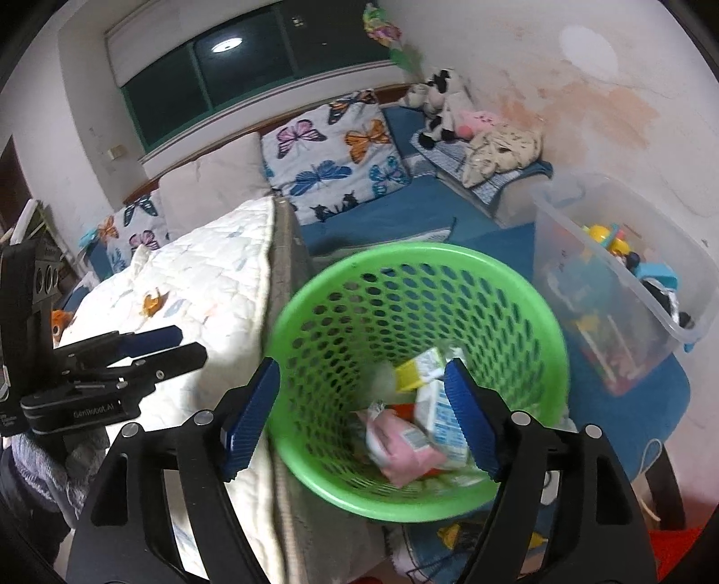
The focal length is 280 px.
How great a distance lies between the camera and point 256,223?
480mm

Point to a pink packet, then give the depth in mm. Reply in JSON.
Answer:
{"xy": [405, 449], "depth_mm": 242}

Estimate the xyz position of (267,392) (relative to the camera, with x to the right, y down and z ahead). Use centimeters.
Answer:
(-3.8, 4.2, 10.2)

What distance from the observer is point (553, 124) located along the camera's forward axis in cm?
57.4

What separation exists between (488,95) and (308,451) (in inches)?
47.96

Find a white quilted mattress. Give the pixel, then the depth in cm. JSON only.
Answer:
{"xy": [216, 278], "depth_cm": 37.8}

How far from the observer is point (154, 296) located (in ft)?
1.32

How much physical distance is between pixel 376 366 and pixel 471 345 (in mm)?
137

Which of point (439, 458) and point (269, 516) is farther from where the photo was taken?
point (439, 458)

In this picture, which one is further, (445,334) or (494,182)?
(494,182)

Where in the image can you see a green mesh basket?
(405, 251)

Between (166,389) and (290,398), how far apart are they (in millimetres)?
158

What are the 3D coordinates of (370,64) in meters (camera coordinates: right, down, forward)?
(0.064, -1.564, 1.451)

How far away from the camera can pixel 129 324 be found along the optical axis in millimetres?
362

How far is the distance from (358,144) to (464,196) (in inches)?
19.01

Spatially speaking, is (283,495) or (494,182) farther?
(494,182)

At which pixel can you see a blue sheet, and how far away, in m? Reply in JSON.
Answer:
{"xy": [396, 211], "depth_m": 1.015}

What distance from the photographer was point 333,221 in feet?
3.54

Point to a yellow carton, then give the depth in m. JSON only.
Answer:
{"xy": [411, 373], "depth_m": 0.349}

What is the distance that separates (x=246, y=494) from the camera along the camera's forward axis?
6.01 inches

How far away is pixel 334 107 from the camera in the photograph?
38.79 inches

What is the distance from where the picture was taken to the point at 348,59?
4.778 ft
